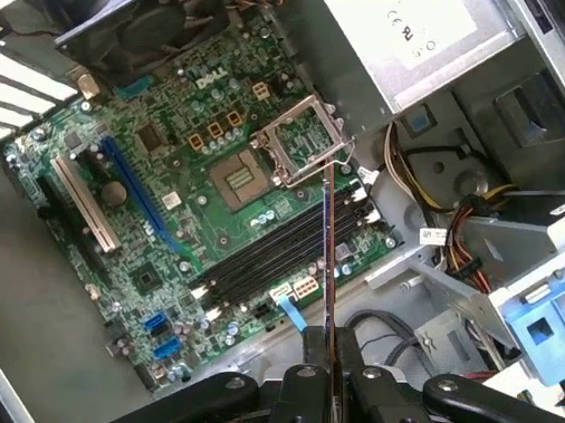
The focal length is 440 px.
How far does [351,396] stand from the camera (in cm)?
11.4

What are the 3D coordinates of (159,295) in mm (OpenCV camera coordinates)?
(-103, 70, 372)

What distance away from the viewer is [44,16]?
23.0 cm

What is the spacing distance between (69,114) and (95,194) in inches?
2.74

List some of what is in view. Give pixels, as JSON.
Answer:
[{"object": "ram", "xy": [328, 244]}]

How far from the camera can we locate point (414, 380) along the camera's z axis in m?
0.38

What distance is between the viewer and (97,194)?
1.210 ft

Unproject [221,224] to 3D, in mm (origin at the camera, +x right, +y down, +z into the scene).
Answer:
(-50, 11, 369)

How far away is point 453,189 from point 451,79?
172 mm

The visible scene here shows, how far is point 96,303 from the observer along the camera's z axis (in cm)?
37.3

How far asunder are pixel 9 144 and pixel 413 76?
32.8 cm

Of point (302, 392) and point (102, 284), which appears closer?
point (302, 392)

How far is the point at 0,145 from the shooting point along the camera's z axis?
0.37 meters

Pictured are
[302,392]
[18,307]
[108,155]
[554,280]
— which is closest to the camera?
[302,392]

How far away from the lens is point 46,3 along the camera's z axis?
0.734 ft

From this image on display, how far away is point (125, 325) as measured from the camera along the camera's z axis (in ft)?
1.23

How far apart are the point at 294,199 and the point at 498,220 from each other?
0.16 meters

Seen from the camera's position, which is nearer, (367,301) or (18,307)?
(18,307)
